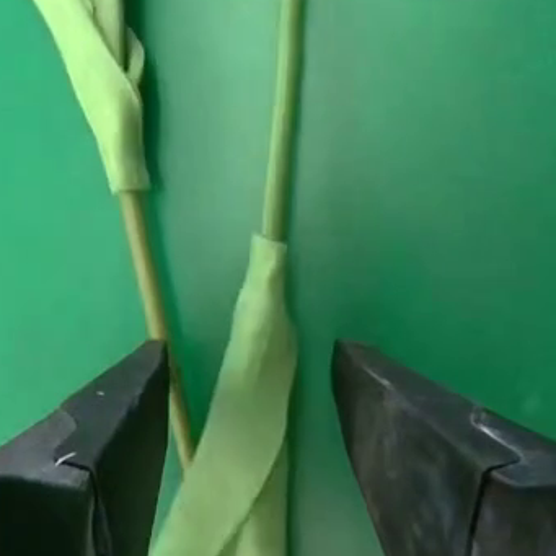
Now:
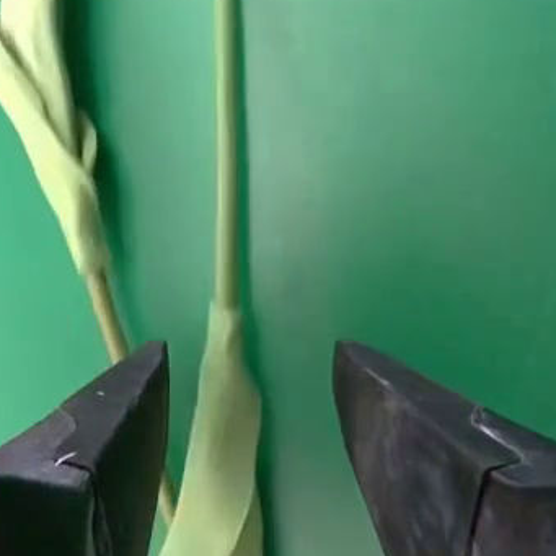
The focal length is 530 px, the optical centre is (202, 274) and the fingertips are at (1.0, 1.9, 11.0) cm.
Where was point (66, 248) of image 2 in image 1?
[99, 164]
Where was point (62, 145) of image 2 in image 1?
[108, 50]
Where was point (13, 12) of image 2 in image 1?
out of view
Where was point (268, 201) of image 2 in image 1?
[320, 132]
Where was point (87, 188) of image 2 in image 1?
[131, 98]
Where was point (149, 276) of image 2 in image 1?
[185, 208]
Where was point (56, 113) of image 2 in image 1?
[105, 17]
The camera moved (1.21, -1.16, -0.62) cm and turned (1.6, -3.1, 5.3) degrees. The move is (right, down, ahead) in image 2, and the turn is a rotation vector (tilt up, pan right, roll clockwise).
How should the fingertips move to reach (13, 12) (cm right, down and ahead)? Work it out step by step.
Match in image 1: out of view, so can't triangulate
Depth ≈ 12.3 cm
Right of the camera = (x - centre x) * depth / focal length = (13 - 202) * 12.3 / 530 = -4.4 cm
Down from the camera = (y - centre y) * depth / focal length = (12 - 274) * 12.3 / 530 = -6.1 cm
From the fingertips = (right, down, depth) - fingertips = (-4.4, -6.1, 12.3) - (1.0, 1.9, 11.0) = (-5.4, -8.0, 1.3) cm
Would the fingertips close on that exact spot? no
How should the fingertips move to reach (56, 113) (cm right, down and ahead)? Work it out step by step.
Match in image 1: (105, 17)
Lens distortion: small
Corrected for the turn = (105, 17) rotated by (-1.6, 3.1, -5.3) degrees = (113, 46)
Disparity in y = 46 - 113 = -67 px
Pixels from centre = 46 - 274 = -228 px
Depth = (focal length * move down - pixels from centre * move ahead) / disparity = (530 * (-1.16) - (-228) * (-0.62)) / (-67) = (-614.8 - 141.36) / (-67) = -756.16 / (-67) = 11.3 cm
Right of the camera = (x - centre x) * depth / focal length = (56 - 202) * 11.3 / 530 = -3.1 cm
Down from the camera = (y - centre y) * depth / focal length = (113 - 274) * 11.3 / 530 = -3.4 cm
From the fingertips = (right, down, depth) - fingertips = (-3.1, -3.4, 11.3) - (1.0, 1.9, 11.0) = (-4.1, -5.3, 0.3) cm
Would the fingertips close on that exact spot? no
